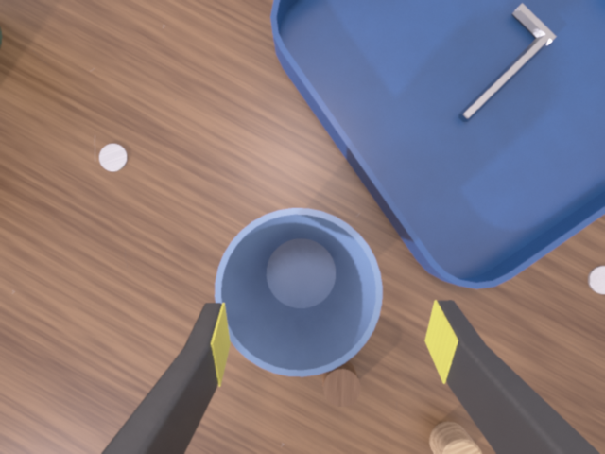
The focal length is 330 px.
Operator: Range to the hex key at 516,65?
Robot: about 23.2 centimeters
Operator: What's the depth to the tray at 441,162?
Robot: about 23.8 centimeters
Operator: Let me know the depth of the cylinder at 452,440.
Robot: about 21.5 centimeters
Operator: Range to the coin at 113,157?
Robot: about 24.2 centimeters
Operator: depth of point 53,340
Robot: about 24.0 centimeters
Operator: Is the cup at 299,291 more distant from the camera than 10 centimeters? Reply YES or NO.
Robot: YES
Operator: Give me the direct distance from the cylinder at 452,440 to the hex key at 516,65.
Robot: about 25.6 centimeters
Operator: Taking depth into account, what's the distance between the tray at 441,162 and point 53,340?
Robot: about 30.7 centimeters
